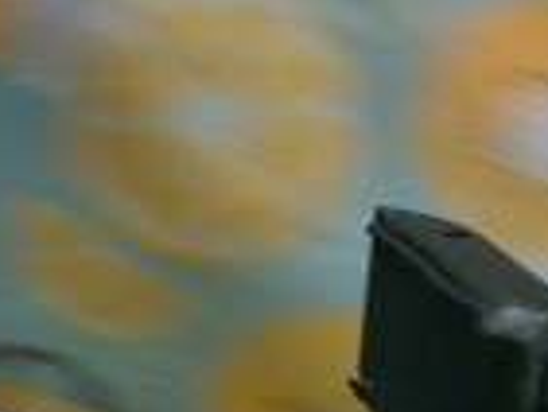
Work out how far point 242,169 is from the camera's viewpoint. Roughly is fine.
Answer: Approximately 187 mm.
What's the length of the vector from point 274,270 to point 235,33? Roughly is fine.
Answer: Approximately 57 mm.
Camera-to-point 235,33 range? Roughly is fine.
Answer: Approximately 198 mm.
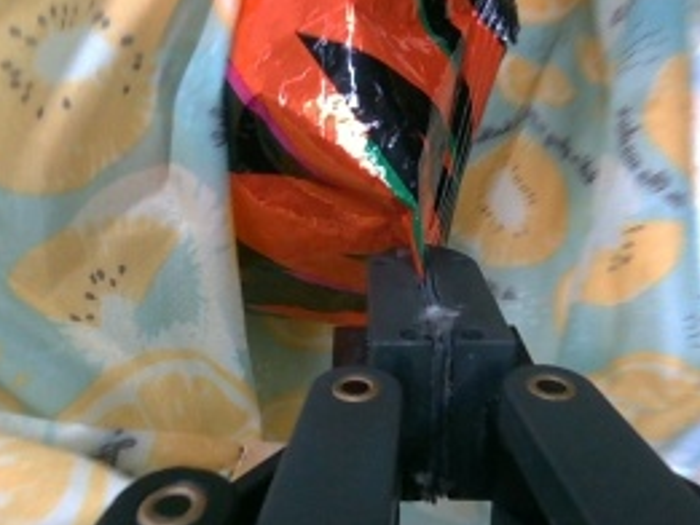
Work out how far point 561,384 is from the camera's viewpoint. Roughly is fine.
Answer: Approximately 72 mm.
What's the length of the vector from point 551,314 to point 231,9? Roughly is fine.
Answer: Approximately 134 mm.
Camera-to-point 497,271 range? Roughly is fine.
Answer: Approximately 193 mm.
